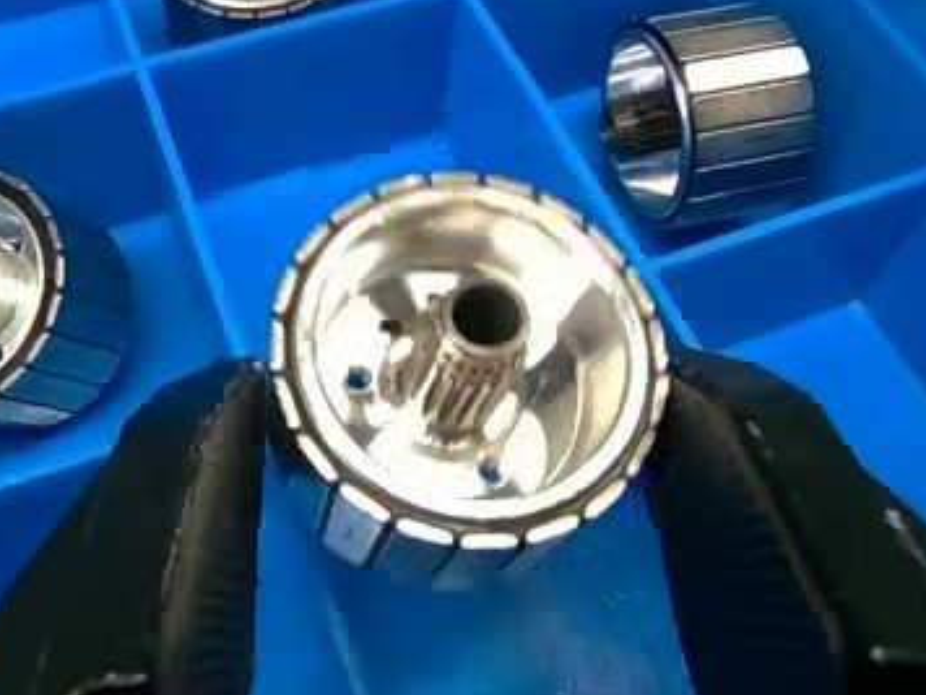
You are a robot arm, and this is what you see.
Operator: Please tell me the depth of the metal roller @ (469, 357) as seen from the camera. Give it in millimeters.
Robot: 100 mm
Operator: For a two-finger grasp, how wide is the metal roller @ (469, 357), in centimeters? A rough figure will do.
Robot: 4 cm
